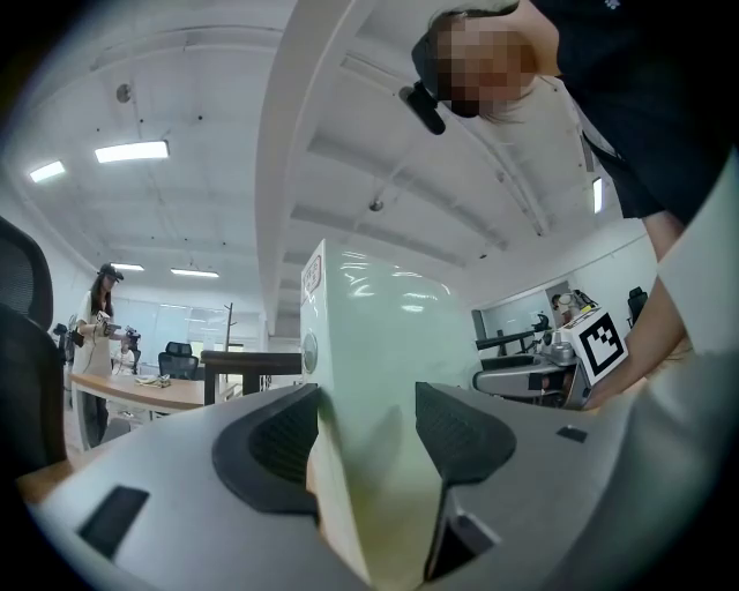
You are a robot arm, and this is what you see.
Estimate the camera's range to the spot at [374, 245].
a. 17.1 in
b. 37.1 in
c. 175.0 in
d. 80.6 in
c

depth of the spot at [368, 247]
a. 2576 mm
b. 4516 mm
b

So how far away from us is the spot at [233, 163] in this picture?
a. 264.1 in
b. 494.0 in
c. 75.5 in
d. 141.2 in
c

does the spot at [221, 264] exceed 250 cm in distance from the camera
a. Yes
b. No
a

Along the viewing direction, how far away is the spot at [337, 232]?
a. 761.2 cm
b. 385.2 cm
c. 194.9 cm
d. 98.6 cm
b

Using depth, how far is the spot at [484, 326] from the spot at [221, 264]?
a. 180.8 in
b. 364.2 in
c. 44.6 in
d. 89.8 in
b

